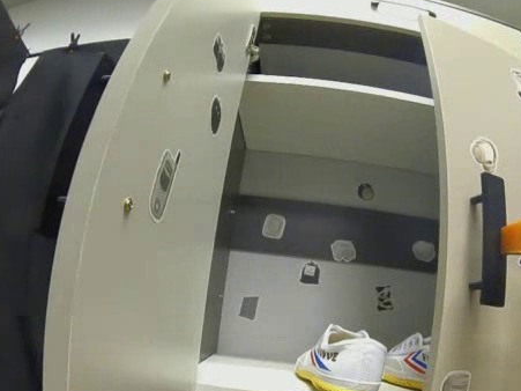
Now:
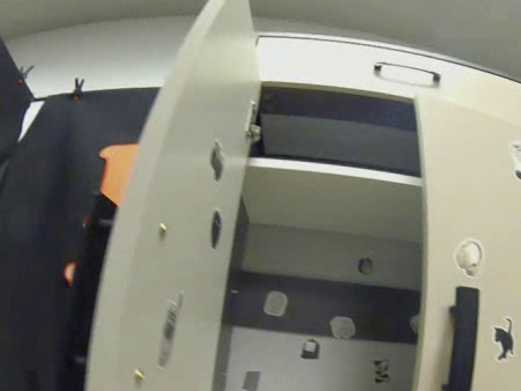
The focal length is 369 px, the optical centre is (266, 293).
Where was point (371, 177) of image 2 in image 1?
[375, 93]
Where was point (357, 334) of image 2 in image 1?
[358, 259]
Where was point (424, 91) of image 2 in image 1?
[428, 18]
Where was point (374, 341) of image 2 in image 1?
[376, 267]
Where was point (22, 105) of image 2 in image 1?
[18, 60]
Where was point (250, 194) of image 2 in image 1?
[247, 113]
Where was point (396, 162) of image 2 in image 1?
[399, 86]
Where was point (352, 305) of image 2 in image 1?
[353, 230]
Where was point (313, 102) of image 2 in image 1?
[314, 33]
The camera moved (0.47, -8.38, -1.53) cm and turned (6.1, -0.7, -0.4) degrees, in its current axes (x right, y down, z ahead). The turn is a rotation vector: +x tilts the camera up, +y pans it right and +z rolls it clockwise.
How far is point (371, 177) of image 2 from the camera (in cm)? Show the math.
Match in image 1: (375, 93)
Lens distortion: too large to triangulate
Depth by eye: about 46.0 cm
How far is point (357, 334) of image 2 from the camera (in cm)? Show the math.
Match in image 1: (358, 259)
Lens distortion: too large to triangulate
Depth by eye: about 68.0 cm
